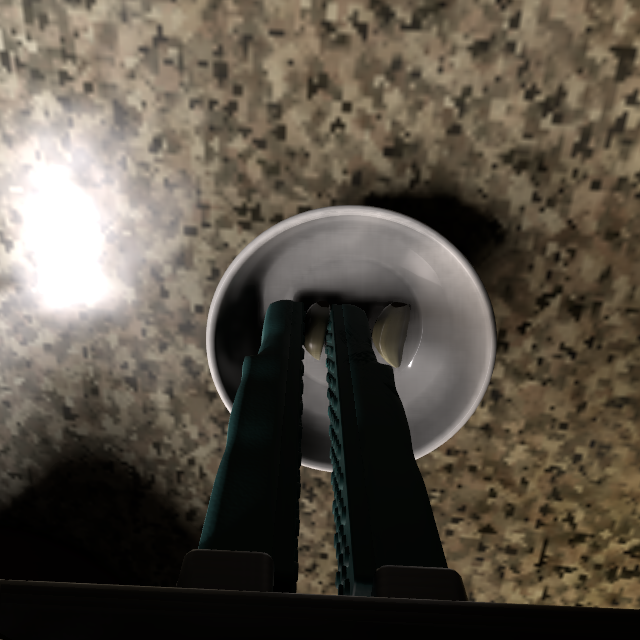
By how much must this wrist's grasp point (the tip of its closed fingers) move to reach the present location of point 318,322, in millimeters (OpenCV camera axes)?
(1, -1, -8)

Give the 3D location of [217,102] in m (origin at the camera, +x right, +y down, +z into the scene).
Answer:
(-0.032, -0.067, 0.162)

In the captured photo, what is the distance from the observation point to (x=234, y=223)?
6.87 inches

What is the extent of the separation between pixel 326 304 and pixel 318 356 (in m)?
0.017

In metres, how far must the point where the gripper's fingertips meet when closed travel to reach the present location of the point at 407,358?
0.034

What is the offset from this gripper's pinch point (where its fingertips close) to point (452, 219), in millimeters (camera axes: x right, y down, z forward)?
(44, -34, 0)

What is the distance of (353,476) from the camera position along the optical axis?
0.093 meters

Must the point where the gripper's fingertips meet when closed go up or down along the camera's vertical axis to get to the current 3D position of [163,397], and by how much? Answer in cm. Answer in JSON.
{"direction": "down", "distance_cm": 2.7}

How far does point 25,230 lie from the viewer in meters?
0.181

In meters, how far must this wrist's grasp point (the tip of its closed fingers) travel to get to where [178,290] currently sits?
0.052

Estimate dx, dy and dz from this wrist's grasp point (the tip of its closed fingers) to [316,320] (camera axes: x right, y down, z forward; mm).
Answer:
(0, -2, -8)

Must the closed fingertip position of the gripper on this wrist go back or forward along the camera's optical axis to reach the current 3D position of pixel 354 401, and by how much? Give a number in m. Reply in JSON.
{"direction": "back", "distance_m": 0.053}

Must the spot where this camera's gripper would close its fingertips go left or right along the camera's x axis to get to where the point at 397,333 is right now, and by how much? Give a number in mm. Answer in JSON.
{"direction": "right", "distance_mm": 26}

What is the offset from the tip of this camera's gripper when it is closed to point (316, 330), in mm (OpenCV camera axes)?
(0, 1, -8)

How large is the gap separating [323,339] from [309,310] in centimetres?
1.0

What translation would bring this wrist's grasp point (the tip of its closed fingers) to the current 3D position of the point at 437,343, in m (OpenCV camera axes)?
(0.040, 0.006, 0.003)

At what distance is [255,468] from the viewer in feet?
0.301

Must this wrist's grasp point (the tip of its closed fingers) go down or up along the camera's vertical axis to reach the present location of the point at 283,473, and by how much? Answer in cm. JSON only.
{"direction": "down", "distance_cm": 2.5}

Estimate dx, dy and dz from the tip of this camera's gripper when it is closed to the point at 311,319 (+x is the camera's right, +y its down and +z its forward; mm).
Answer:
(-1, -2, -7)
